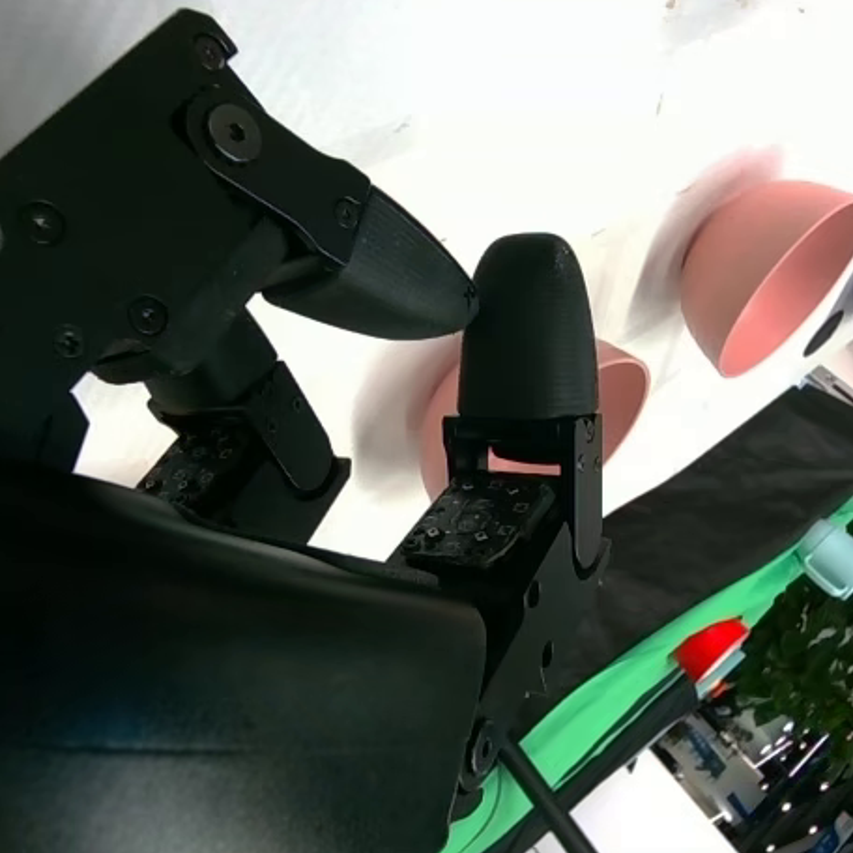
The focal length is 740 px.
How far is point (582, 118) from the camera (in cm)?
28.5
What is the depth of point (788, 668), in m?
3.860
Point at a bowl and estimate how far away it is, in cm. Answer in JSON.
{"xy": [773, 249], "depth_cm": 35.9}
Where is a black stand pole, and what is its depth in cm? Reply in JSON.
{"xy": [586, 848], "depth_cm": 75.3}
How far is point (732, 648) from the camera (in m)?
0.958
